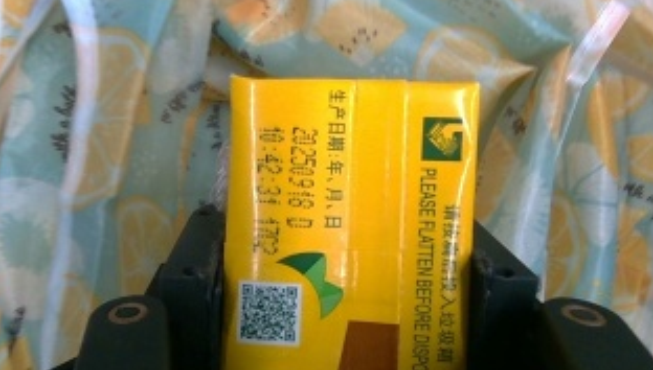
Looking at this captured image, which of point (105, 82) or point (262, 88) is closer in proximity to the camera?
point (262, 88)

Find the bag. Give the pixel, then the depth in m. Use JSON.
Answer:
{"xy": [103, 82], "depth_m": 0.123}

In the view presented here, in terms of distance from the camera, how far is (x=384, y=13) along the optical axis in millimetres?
156

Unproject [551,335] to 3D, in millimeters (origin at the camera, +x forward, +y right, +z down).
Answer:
(68, 32, 22)

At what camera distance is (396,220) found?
0.078 meters

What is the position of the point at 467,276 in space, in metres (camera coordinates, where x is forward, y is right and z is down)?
(0.079, 0.024, 0.016)

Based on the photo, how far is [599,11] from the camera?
6.20 inches

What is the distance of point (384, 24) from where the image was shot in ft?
0.511

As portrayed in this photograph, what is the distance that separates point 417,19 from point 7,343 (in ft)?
0.574

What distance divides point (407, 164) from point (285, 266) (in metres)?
0.027

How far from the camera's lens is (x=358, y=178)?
0.078 metres

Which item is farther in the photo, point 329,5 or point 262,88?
point 329,5

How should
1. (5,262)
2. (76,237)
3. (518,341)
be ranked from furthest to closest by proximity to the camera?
(5,262)
(76,237)
(518,341)

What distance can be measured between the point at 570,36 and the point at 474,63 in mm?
31

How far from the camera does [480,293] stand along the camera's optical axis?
0.249ft

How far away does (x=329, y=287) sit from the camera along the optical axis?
7.7 centimetres

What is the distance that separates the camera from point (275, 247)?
77 millimetres

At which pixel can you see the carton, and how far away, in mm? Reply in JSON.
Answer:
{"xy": [350, 270], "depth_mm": 77}

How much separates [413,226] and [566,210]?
0.347ft
